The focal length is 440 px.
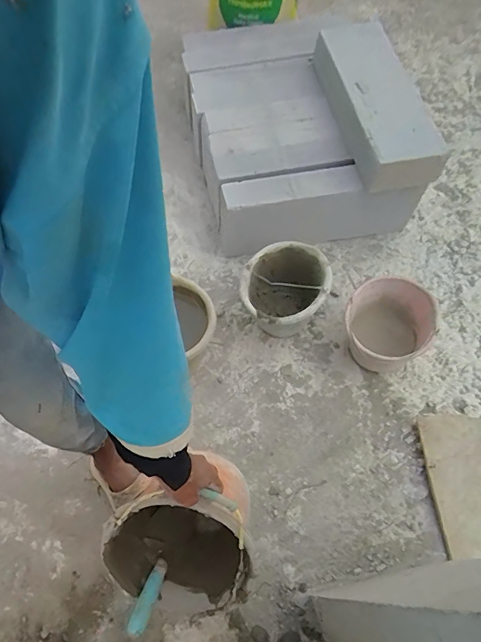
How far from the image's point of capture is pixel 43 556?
0.937 m

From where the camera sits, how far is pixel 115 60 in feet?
0.701

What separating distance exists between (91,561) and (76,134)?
39.87 inches

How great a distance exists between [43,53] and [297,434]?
107.5cm

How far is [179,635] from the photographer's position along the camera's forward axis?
2.848ft

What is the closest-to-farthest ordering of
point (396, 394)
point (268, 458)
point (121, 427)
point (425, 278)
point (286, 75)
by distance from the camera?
point (121, 427) < point (268, 458) < point (396, 394) < point (425, 278) < point (286, 75)

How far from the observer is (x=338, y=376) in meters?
1.248

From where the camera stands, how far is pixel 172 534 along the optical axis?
810 millimetres

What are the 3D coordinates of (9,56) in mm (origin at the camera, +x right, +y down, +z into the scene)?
(-86, -95, 177)

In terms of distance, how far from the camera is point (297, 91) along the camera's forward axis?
1572 millimetres

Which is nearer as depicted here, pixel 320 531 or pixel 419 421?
pixel 320 531

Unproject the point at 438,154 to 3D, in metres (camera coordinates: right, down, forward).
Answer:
(0.516, -0.415, 1.287)

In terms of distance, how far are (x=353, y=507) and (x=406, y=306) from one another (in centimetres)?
55.7

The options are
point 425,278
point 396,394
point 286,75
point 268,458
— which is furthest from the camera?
point 286,75

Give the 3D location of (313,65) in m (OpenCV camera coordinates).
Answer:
(0.222, -0.779, 1.568)

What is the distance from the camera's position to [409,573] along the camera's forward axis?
934mm

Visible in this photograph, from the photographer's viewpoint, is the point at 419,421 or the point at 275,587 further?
the point at 419,421

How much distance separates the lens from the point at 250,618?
0.894 meters

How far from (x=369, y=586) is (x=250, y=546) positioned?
0.488 m

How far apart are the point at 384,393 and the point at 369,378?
58 mm

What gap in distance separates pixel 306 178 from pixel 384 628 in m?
1.151

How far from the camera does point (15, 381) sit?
559 millimetres

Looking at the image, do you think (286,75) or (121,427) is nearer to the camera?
(121,427)
